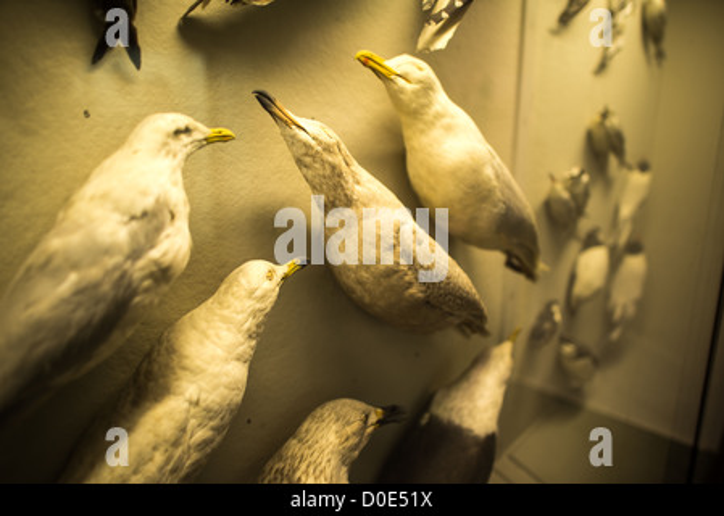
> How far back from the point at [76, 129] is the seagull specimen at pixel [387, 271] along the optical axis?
Approx. 153 millimetres
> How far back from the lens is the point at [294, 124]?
Approx. 657 millimetres
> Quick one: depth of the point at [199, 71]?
Approx. 661 millimetres
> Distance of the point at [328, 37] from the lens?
Approx. 779 millimetres
